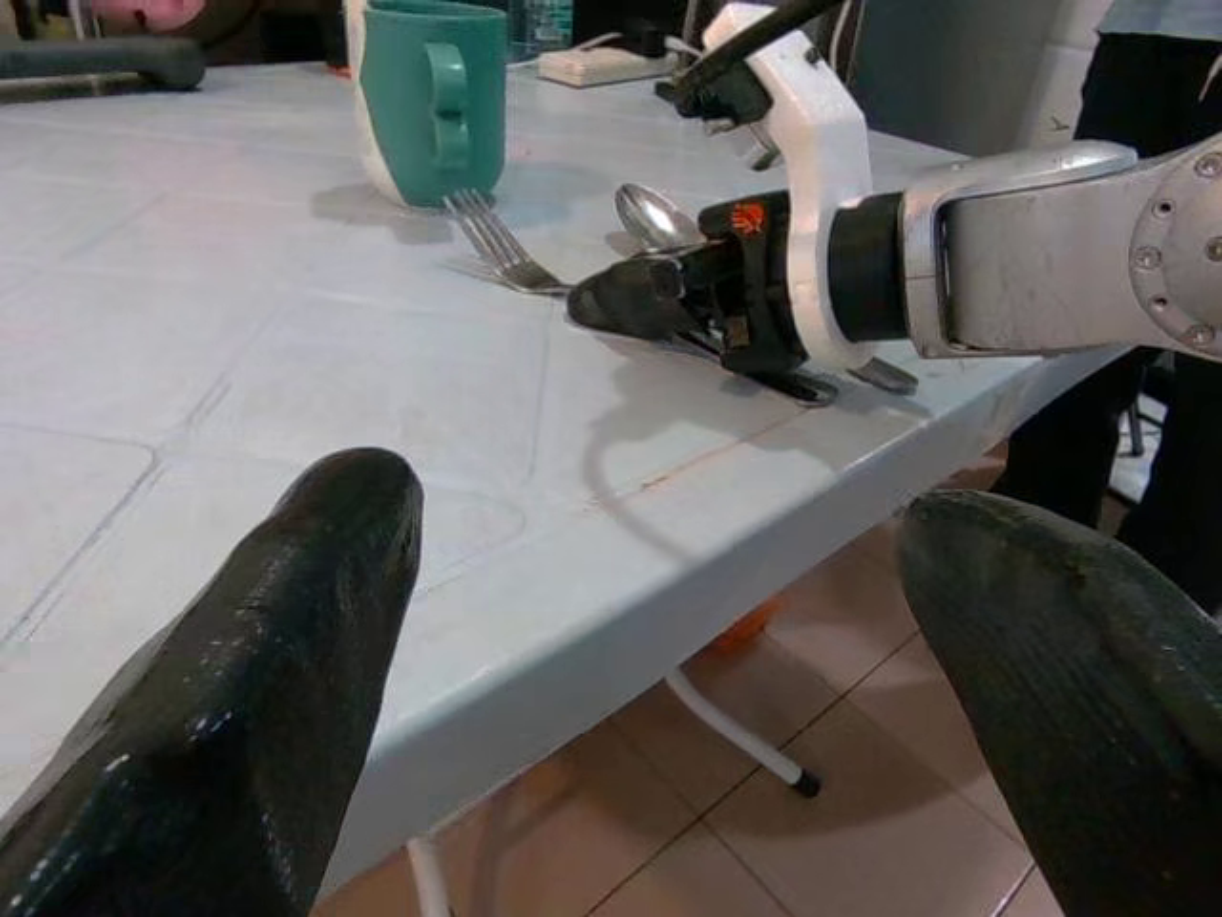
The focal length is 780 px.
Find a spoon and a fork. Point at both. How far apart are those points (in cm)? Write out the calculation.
Spoon: at (652, 218), depth ≈ 38.0 cm
Fork: at (485, 230), depth ≈ 37.6 cm
Difference across the image ≈ 8.1 cm
Depth difference = 38.0 − 37.6 = 0.4 cm
Distance = √(difference across the image² + depth difference²) = √(8.1² + 0.4²) = 8.1 cm
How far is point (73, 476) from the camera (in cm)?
21.1
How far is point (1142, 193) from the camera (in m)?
0.193
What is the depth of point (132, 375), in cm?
25.8
